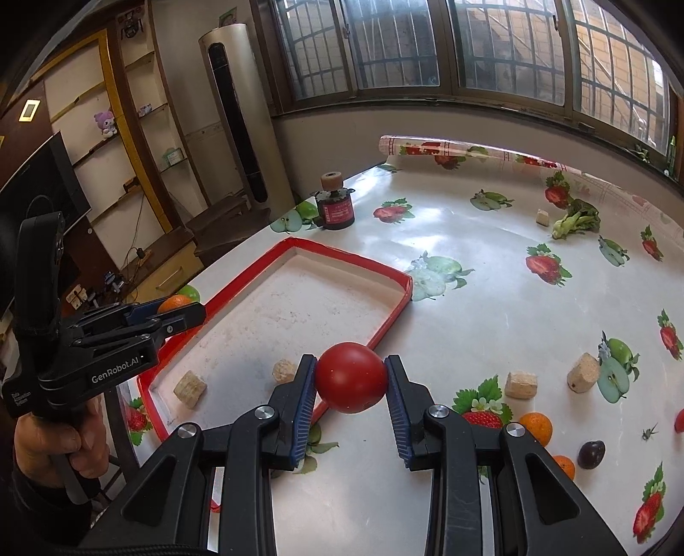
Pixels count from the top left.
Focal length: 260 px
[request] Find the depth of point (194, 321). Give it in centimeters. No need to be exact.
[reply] Around 18 cm.
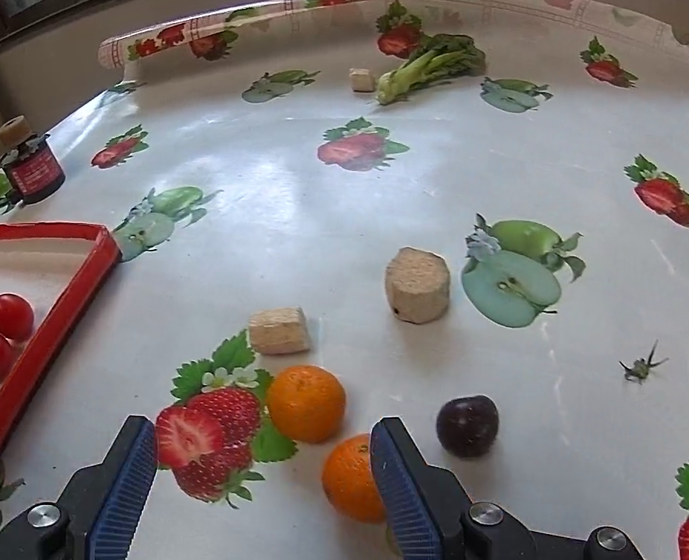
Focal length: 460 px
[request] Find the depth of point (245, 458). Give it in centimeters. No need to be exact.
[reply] Around 20 cm.
